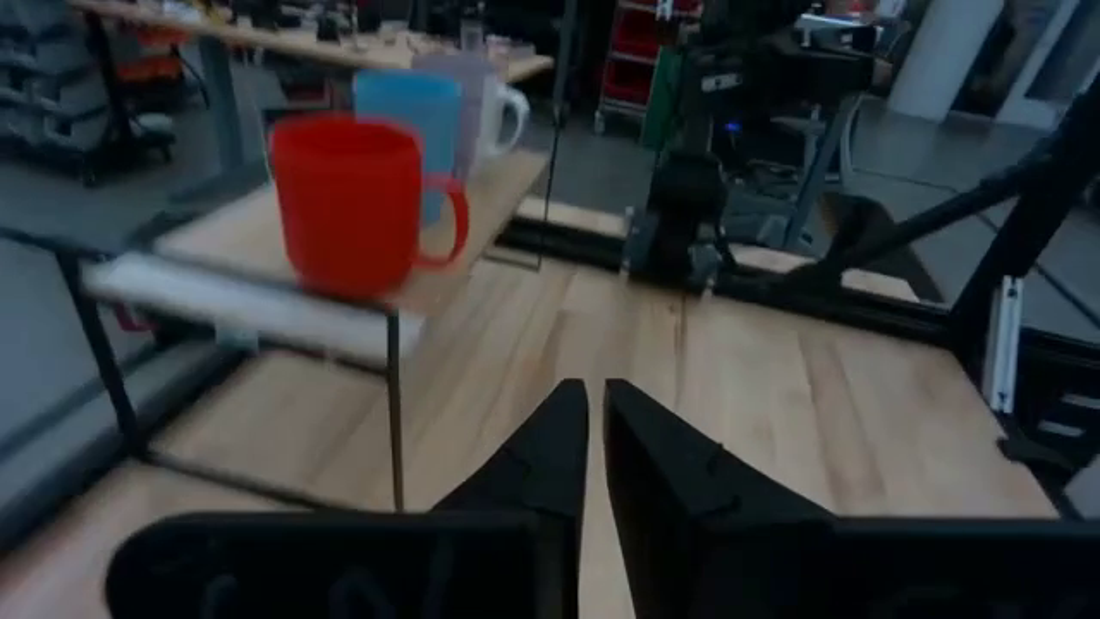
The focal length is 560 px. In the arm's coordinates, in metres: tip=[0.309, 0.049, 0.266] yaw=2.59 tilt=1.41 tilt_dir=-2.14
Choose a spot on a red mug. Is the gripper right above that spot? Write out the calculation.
Red mug: pixel (353, 183)
Where the gripper would land: below the image
Gap right in the image ≈ -0.118 m
Gap up in the image ≈ 0.214 m
Image right, in the arm's axes = (cos(yaw), sin(yaw)) = (cos(2.59), sin(2.59)) = (-0.852, 0.524)
Image up, in the arm's axes = (-sin(yaw), cos(yaw)) = (-0.524, -0.852)
Move = gap right × image right + gap up × image up = -0.118 × (-0.852, 0.524) + 0.214 × (-0.524, -0.852) = (-0.012, -0.244) m
New position = tip + move = (0.309, 0.049) + (-0.012, -0.244) = (0.297, -0.195) m
Length of the move = √((-0.012)² + (-0.244)²) = 0.244 m
Lined up (within 0.02 m)? 0.244 ≥ 0.02, so no
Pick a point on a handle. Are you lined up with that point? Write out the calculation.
Handle: pixel (437, 181)
Where the gripper would land: below the image
Gap right in the image ≈ -0.081 m
Gap up in the image ≈ 0.253 m
Image right, in the arm's axes = (cos(yaw), sin(yaw)) = (cos(2.59), sin(2.59)) = (-0.852, 0.524)
Image up, in the arm's axes = (-sin(yaw), cos(yaw)) = (-0.524, -0.852)
Move = gap right × image right + gap up × image up = -0.081 × (-0.852, 0.524) + 0.253 × (-0.524, -0.852) = (-0.064, -0.258) m
New position = tip + move = (0.309, 0.049) + (-0.064, -0.258) = (0.245, -0.209) m
Length of the move = √((-0.064)² + (-0.258)²) = 0.266 m
Lined up (within 0.02 m)? 0.266 ≥ 0.02, so no
